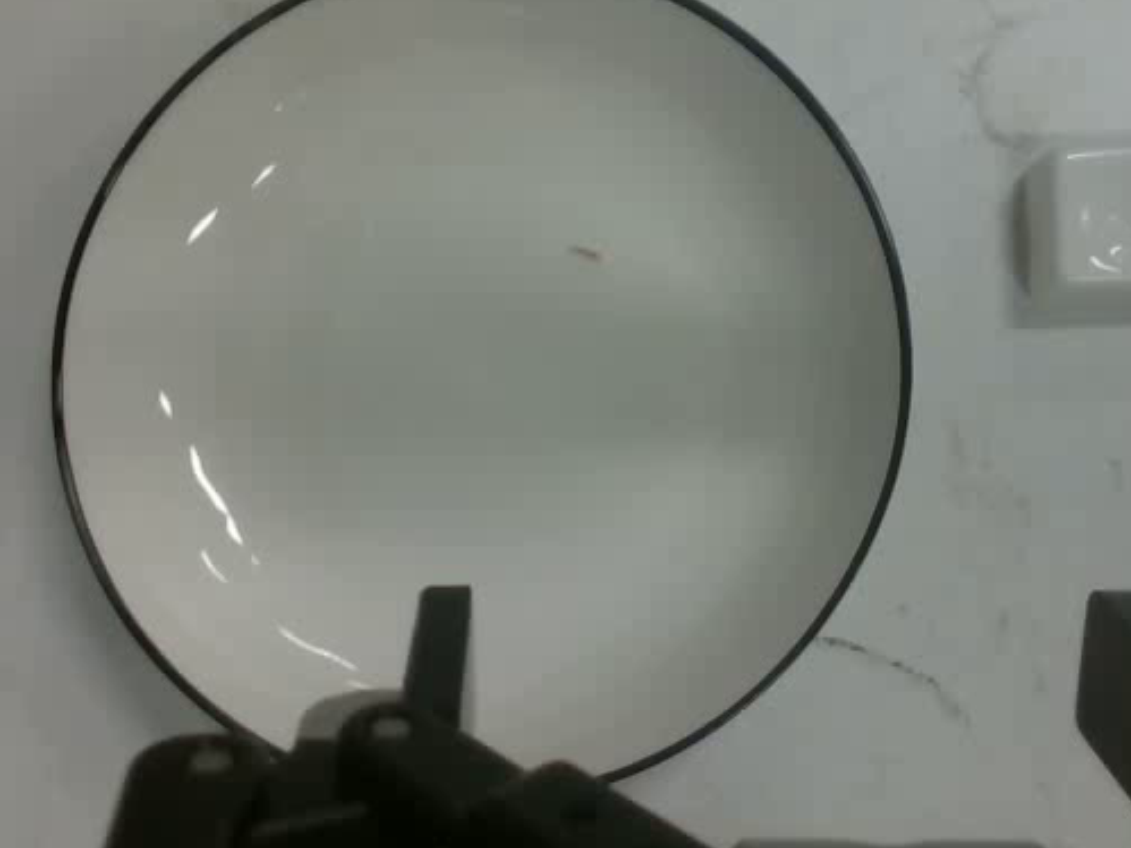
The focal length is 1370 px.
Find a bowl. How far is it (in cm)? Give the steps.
Pixel: (474, 336)
Edge pixels: (59, 306), (908, 403)
Size in pixels = sqrt((908 - 59)**2 + (403 - 306)**2) = 855 px
Real size ~ 18.7 cm
Distance from the camera = focal length * real size / size in pixels = 1370 * 18.7 / 855 = 30.0 cm
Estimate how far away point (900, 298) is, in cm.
29.8
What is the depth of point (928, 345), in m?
0.314
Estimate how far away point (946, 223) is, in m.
0.317
